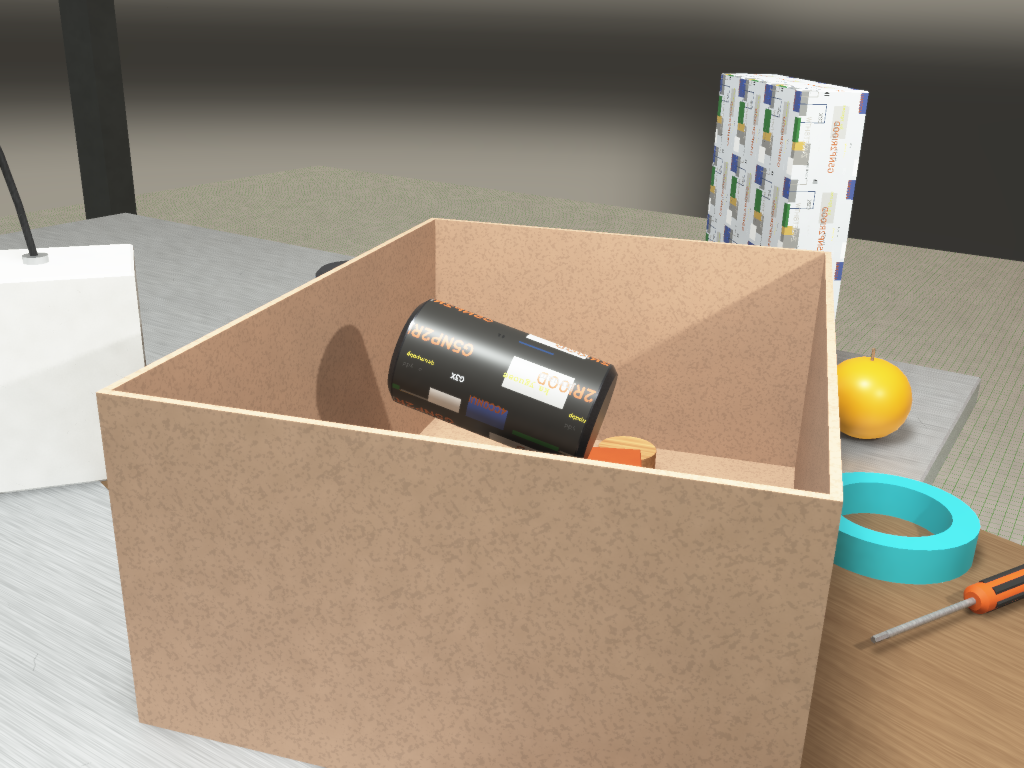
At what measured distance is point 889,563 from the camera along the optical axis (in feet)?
1.997

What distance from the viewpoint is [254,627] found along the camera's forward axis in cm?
43.5

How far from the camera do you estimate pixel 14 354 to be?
0.660 metres

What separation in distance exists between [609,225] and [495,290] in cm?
445.7

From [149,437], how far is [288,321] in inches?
6.26

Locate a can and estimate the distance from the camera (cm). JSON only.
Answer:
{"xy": [500, 381], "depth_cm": 55.2}

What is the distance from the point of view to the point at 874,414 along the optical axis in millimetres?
785

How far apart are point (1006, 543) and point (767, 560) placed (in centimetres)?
39.0

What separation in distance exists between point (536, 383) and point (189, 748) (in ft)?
0.825

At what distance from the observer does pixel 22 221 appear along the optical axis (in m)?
0.671

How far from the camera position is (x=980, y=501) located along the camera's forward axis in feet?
7.549

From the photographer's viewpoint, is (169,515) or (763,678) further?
(169,515)

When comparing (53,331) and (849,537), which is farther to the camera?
(53,331)

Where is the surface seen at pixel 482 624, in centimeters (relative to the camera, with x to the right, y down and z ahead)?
(-1.2, 9.7, 40.0)

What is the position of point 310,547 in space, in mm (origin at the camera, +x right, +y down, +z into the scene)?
(-84, 68, 411)

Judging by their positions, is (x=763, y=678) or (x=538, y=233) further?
(x=538, y=233)

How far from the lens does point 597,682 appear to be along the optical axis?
0.394 metres

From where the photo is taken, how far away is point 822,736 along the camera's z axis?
0.479m
